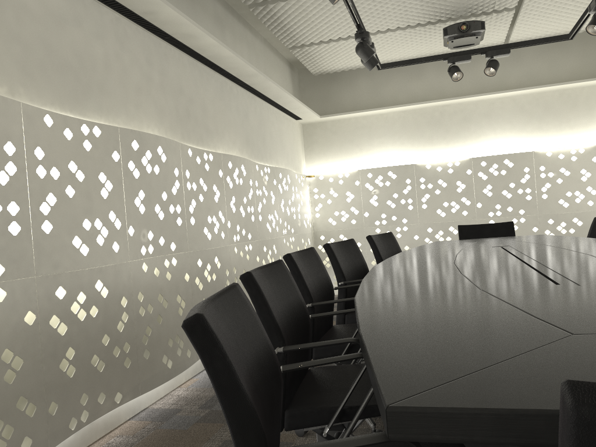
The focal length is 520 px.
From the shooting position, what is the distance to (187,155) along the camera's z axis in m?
3.16

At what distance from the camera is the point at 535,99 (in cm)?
538

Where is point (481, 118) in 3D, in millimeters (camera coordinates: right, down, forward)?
(1961, -1125, 5529)

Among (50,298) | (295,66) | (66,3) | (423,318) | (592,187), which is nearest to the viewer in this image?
(423,318)

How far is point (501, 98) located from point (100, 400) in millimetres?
4869

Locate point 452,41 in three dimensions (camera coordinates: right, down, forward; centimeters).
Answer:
(127, -149, 424)

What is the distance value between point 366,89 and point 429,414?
5579 mm

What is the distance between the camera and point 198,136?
136 inches

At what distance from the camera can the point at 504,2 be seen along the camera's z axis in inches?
162

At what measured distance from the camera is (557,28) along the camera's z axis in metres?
4.81

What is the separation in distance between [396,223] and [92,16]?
3.95 metres

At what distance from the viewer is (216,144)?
146 inches

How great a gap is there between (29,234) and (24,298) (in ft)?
0.76

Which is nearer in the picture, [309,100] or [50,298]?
[50,298]

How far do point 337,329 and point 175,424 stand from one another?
0.86 m

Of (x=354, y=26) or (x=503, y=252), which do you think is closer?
(x=503, y=252)

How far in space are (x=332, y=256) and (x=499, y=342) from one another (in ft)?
6.28

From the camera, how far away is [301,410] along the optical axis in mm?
1405

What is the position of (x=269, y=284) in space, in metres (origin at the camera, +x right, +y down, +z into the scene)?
(-0.09, 0.19, 1.61)

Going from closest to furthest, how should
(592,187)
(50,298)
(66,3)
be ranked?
1. (50,298)
2. (66,3)
3. (592,187)

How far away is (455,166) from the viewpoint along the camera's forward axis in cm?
549

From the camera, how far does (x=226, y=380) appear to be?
0.77 meters

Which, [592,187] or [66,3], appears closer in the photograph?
[66,3]
